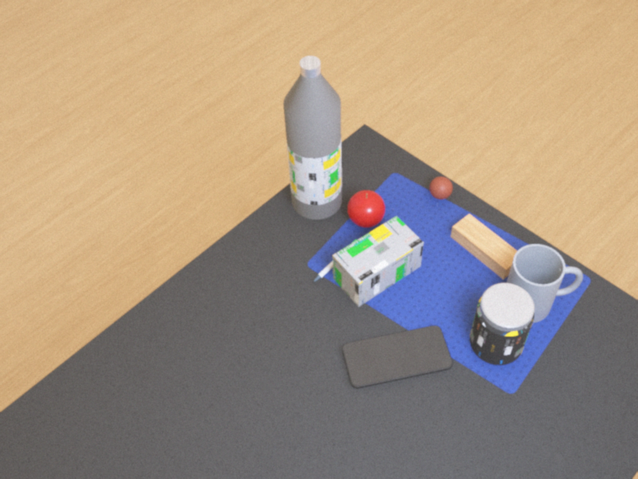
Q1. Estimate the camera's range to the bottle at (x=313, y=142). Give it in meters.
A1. About 1.2m

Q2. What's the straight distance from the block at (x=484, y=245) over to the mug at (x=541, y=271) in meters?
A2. About 0.1m

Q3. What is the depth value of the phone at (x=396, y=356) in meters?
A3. About 1.2m

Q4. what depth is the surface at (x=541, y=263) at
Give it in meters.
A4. About 1.2m

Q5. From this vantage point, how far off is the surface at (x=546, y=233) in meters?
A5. About 2.3m

